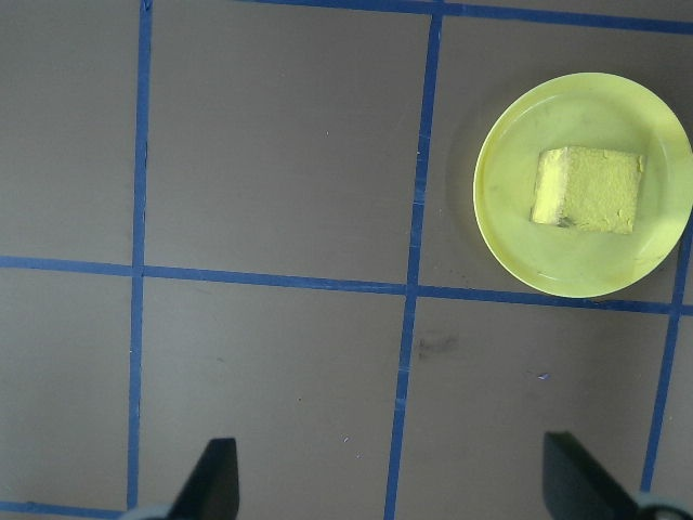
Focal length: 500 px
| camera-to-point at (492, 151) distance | 423 mm |
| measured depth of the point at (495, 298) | 446 mm |
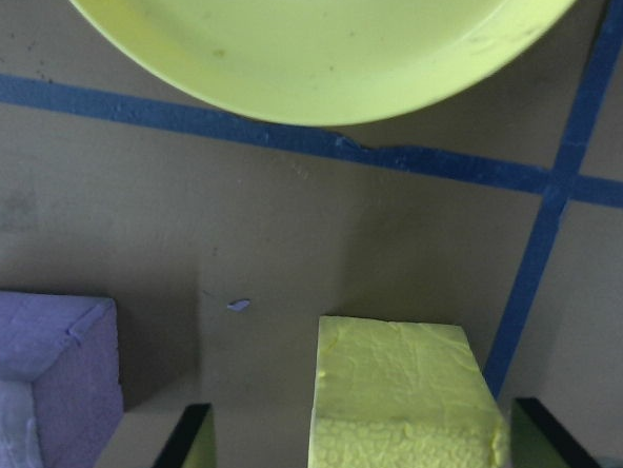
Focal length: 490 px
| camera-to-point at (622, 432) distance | 214 mm |
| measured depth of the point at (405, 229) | 184 mm |
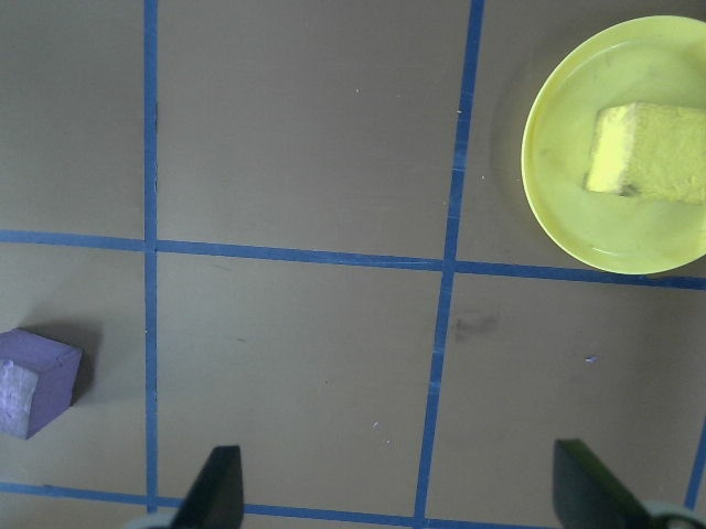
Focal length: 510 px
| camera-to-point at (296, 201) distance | 406 mm |
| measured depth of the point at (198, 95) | 391 mm |
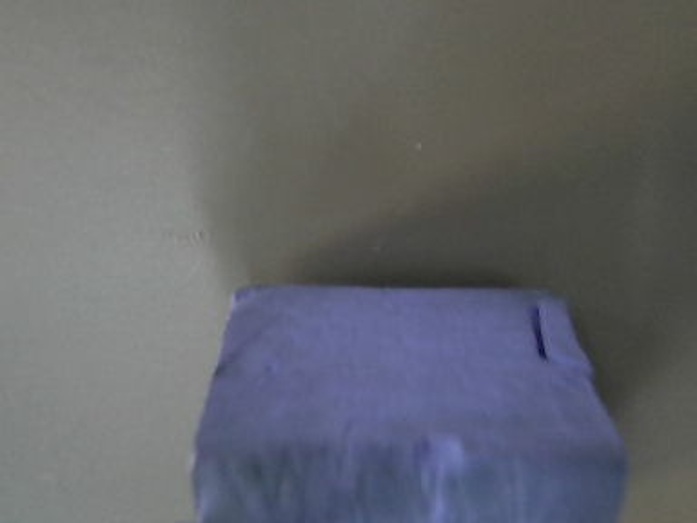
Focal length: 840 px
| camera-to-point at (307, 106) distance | 159 mm |
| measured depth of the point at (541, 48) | 154 mm |
